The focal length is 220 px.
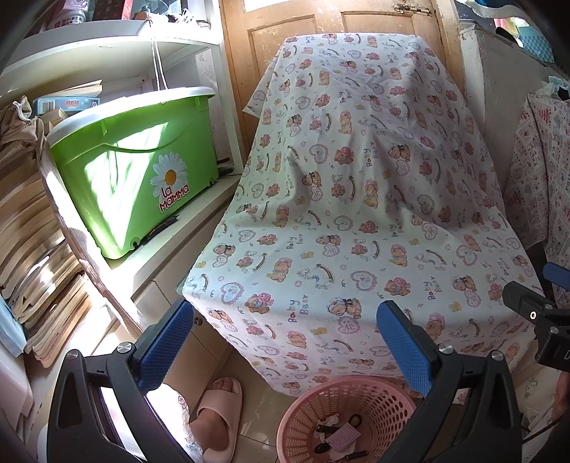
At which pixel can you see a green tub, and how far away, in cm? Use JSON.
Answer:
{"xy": [132, 171], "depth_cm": 31.3}

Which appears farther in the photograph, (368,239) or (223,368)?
(223,368)

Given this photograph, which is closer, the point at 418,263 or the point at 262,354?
the point at 418,263

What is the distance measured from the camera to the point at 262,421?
423 mm

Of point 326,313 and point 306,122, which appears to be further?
point 306,122

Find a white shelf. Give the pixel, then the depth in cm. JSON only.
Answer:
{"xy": [171, 245], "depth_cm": 37.9}

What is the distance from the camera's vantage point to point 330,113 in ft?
1.139

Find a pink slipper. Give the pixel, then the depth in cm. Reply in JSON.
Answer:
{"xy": [221, 402], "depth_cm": 41.9}

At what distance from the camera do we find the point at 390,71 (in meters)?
0.331

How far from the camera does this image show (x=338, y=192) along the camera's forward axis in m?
0.359

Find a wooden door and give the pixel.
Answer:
[285, 32]

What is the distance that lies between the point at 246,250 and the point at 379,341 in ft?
0.766

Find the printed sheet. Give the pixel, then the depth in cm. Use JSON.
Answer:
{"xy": [356, 213], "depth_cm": 35.9}

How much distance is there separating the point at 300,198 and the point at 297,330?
228 mm

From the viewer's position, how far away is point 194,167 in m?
0.486

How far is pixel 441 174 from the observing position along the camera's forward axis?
286mm

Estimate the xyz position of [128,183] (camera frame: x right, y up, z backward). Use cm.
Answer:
(-27.8, 9.7, -31.3)

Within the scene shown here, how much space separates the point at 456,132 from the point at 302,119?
0.338 meters

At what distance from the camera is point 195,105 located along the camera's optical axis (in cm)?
42.6

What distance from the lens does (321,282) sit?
10.36 inches

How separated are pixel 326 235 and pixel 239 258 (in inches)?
5.49

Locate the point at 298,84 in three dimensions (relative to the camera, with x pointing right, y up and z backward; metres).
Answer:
(0.032, 0.326, -0.384)
